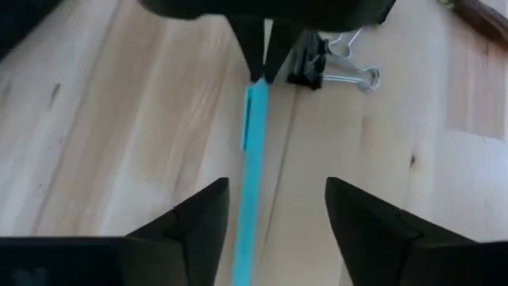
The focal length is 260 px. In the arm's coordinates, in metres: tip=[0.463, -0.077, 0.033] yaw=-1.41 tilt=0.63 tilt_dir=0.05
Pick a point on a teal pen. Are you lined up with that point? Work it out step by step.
Teal pen: pixel (252, 175)
Spot straight below the gripper: (269, 197)
Gap right in the picture ~ -0.010 m
Gap up in the picture ~ 0.013 m
Picture right, in the arm's axes = (cos(yaw), sin(yaw)) = (cos(-1.41), sin(-1.41)) = (0.160, -0.987)
Picture up, in the arm's axes = (-sin(yaw), cos(yaw)) = (0.987, 0.160)
Move = gap right * picture right + gap up * picture up = -0.010 * (0.160, -0.987) + 0.013 * (0.987, 0.160) = (0.011, 0.012) m
Target = tip + move = (0.463, -0.077) + (0.011, 0.012) = (0.474, -0.065) m
Length of the move = sqrt(0.011**2 + 0.012**2) = 0.016 m
Lined up (within 0.02 m)? 0.016 < 0.02, so yes
